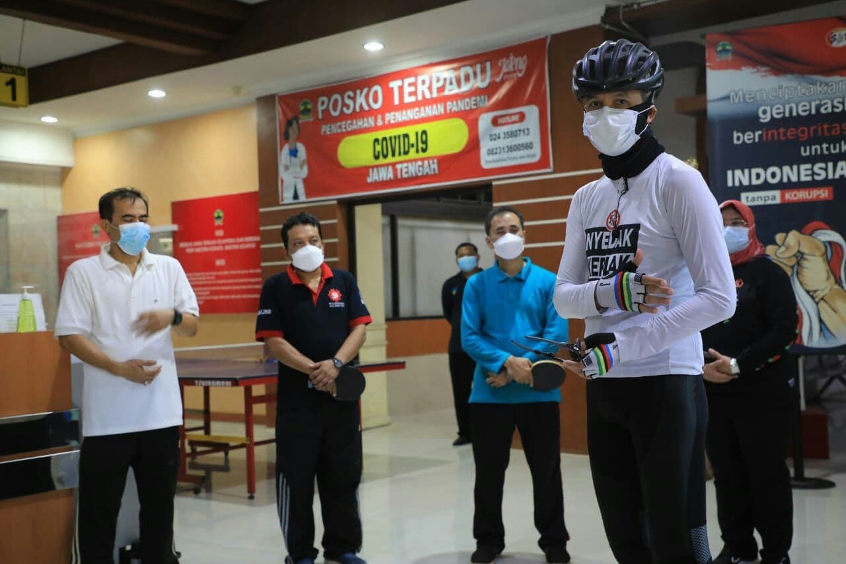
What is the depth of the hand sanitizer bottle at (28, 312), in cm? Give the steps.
Edge pixels: (26, 286), (26, 332)
Actual size ≈ 19.9 cm
Apparent size = 332 - 286 = 46 px
Focal length ≈ 860 px
Distance from the camera = focal length · actual size / apparent size = 860 · 19.9 / 46 = 372.0 cm
